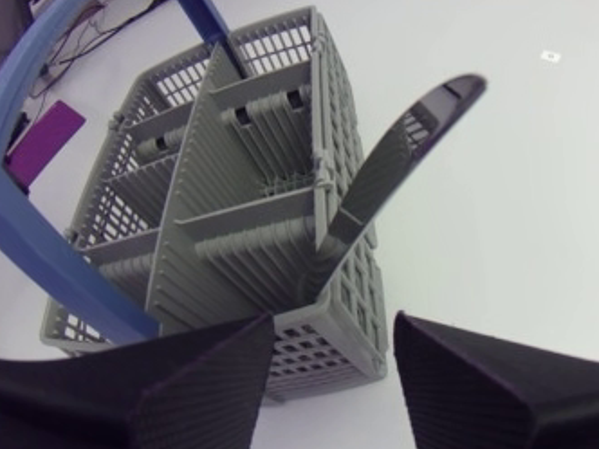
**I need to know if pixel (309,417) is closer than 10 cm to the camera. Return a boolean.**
false

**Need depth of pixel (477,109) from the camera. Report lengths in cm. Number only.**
30.3

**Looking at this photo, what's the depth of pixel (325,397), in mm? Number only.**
225

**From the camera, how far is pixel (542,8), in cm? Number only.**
35.2

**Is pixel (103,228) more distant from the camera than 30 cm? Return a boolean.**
false

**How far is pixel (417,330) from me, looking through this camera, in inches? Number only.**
4.1

